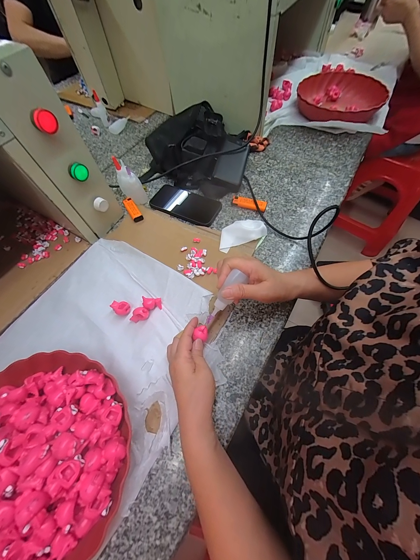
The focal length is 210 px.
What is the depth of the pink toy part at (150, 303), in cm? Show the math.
Edges: (142, 303), (161, 303)
Real size ≈ 3.4 cm
Size in pixels = 161 − 142 = 19 px
Depth = focal length × real size ÷ size in pixels = 210 × 3.4 ÷ 19 = 37.6 cm
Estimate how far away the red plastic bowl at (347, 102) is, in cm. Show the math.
Edges: (297, 94), (389, 97)
Real size ≈ 28.7 cm
Size in pixels = √((389 − 297)² + (97 − 94)²) = 92 px
Depth = focal length × real size ÷ size in pixels = 210 × 28.7 ÷ 92 = 65.5 cm
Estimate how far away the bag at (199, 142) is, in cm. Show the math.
Edges: (147, 148), (249, 148)
Real size ≈ 27.2 cm
Size in pixels = 249 − 147 = 102 px
Depth = focal length × real size ÷ size in pixels = 210 × 27.2 ÷ 102 = 56.0 cm
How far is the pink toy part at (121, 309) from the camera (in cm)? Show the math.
Edges: (110, 307), (130, 307)
Real size ≈ 3.7 cm
Size in pixels = 130 − 110 = 20 px
Depth = focal length × real size ÷ size in pixels = 210 × 3.7 ÷ 20 = 38.9 cm
